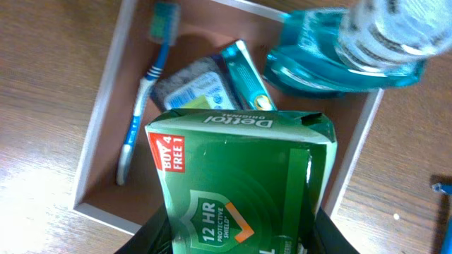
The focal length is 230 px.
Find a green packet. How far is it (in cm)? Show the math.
Pixel: (244, 161)
Edge pixels: (160, 181), (326, 181)
Span in the image = 326 - 160 = 166 px
Real span ≈ 4.6 cm
Distance = focal length * real span / span in the image = 230 * 4.6 / 166 = 6.4 cm
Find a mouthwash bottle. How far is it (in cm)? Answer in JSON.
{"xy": [357, 49], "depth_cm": 9.0}
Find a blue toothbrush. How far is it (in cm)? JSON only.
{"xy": [167, 10], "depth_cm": 19.7}
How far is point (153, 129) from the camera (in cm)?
6.3
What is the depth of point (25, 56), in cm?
27.3
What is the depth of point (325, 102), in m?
0.24
